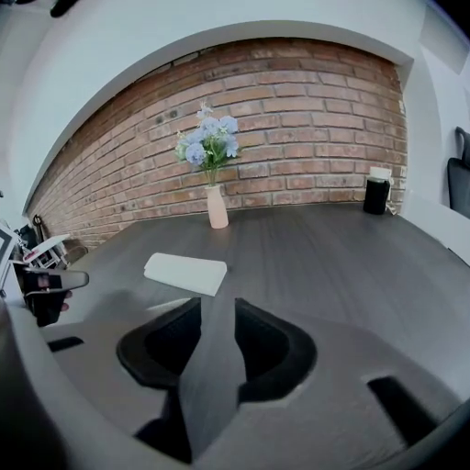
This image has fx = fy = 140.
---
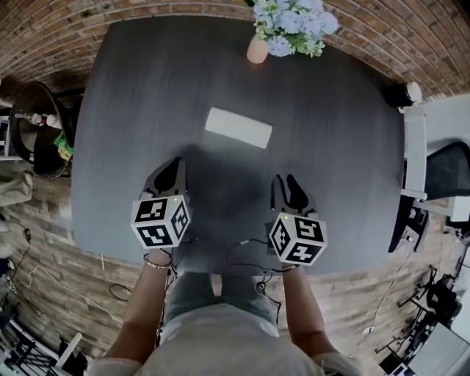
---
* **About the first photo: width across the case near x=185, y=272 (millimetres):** 58
